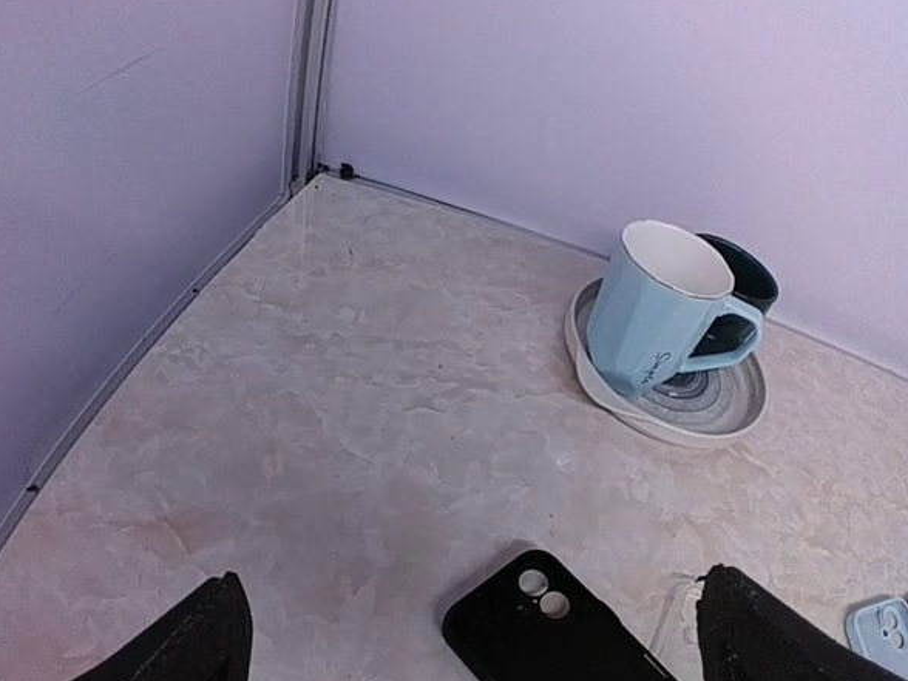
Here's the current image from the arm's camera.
**Should the TCP slide left or right to align with the black mug at (743, 263)?**
Right

**Q: in the gripper frame, how should the end effector translate to align with the black phone at (544, 644)? Round it.**
Right: 4 cm, down: 17 cm

**Is the blue mug at (667, 286) on the gripper's right or left side?**
Right

**How much reach is still needed along the approach axis to get level with the black mug at (743, 263)? Round it.**
Around 35 cm

**Tool tip moves 20 cm along its heading. Still short of the black phone at (544, 644) afterwards? Write 1 for yes and 0 for no.**
0

